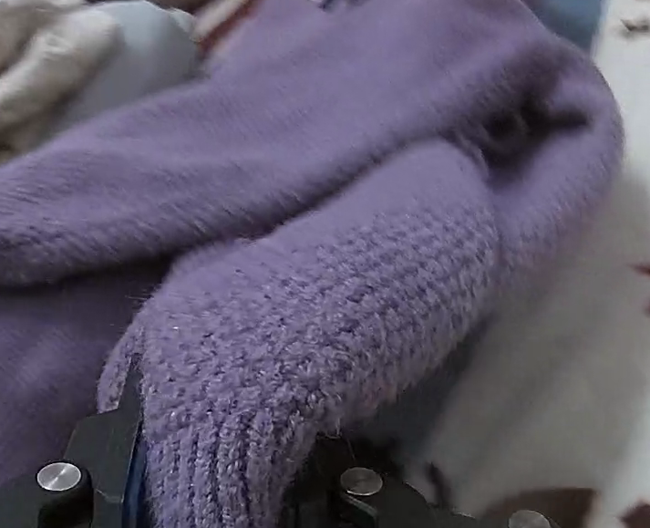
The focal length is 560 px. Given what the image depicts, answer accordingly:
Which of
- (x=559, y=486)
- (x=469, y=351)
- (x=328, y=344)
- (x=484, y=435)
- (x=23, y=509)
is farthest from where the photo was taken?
(x=469, y=351)

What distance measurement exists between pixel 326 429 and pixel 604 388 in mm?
157

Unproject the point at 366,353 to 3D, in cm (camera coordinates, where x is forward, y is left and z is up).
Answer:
(10.3, -0.8, -1.6)

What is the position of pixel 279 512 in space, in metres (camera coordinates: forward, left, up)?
(0.082, 0.006, -0.039)

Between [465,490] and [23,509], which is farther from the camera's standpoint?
[465,490]

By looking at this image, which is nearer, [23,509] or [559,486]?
[23,509]

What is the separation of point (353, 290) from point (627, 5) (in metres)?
0.423

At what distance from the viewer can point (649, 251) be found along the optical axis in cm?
23.4

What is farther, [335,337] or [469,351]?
[469,351]

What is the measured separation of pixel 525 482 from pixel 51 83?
1.507 feet

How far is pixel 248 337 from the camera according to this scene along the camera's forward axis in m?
0.098

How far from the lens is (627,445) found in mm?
181

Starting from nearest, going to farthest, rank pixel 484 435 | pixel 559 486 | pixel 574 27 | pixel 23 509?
1. pixel 23 509
2. pixel 559 486
3. pixel 484 435
4. pixel 574 27

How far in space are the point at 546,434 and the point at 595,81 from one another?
0.445 ft

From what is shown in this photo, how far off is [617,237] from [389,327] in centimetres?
19.2

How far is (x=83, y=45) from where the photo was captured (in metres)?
0.457

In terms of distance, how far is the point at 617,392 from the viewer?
0.649 ft

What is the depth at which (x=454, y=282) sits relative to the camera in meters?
0.122

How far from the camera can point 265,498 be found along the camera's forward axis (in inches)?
3.17

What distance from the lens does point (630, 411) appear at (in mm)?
190

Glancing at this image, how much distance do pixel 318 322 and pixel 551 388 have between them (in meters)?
0.152

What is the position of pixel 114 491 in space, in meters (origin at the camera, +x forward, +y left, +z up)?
(0.077, 0.031, -0.036)

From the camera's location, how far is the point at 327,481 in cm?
8.8
